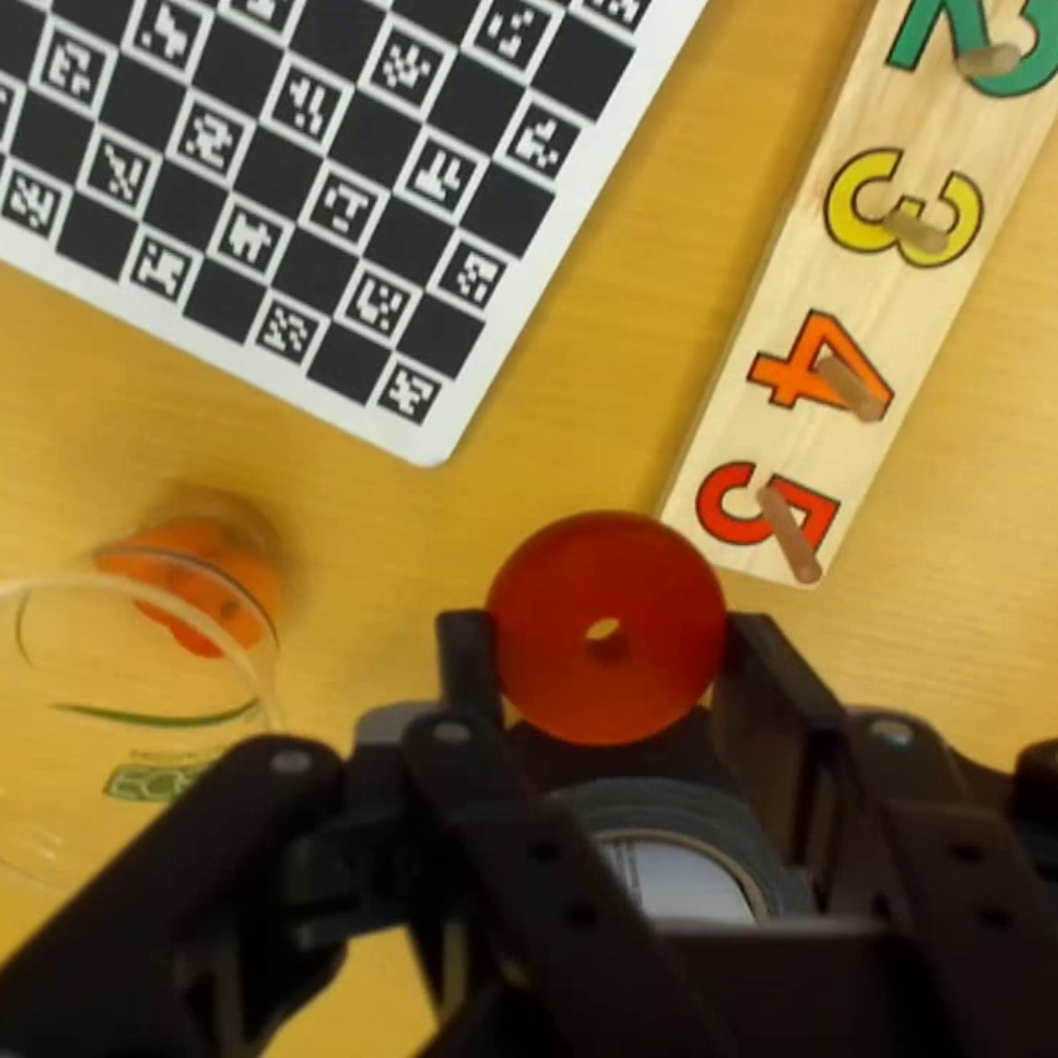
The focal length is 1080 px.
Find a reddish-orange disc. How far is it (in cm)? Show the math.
Location: (607, 612)
Endpoints: (589, 513), (629, 742)
Size in pixels = sqrt((629 - 589)^2 + (742 - 513)^2) = 232 px
Real size: about 3.7 cm
Depth = focal length * real size / size in pixels = 1080 * 3.7 / 232 = 17.2 cm
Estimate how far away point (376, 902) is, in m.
0.12
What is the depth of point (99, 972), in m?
0.09
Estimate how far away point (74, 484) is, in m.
0.35
